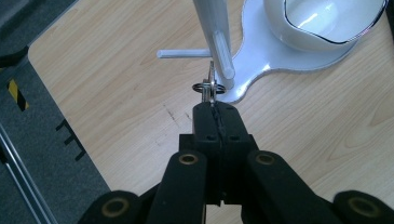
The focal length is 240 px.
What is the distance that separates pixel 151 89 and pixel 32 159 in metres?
1.066

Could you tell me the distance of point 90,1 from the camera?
0.416 m

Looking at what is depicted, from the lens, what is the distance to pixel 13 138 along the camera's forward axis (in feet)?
3.744

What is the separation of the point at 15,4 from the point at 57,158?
84.6 centimetres

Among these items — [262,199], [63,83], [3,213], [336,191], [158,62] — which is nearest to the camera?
[262,199]

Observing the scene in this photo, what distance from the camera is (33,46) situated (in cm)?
42.5

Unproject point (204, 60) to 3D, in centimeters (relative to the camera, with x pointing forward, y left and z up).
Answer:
(36.5, -1.1, 7.9)

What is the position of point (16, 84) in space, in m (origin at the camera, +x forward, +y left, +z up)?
(1.179, 0.941, 0.146)

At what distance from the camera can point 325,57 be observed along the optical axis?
12.72 inches

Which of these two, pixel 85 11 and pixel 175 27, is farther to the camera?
pixel 85 11

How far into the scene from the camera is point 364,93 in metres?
0.322

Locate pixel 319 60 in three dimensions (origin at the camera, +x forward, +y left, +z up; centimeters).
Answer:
(32.4, -16.8, 7.0)

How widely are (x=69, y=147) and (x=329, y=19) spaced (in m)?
1.126

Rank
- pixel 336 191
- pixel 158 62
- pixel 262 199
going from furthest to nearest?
pixel 158 62
pixel 336 191
pixel 262 199

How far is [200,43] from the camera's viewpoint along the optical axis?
1.213ft

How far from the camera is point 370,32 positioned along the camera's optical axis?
33.0cm

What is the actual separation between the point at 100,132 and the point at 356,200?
0.377 metres

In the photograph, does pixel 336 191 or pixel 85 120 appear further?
pixel 85 120

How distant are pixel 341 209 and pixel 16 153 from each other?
1.430m

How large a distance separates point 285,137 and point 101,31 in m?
0.349

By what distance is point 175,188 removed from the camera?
0.062m

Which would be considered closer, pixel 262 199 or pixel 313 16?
pixel 262 199

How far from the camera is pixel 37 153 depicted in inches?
43.61
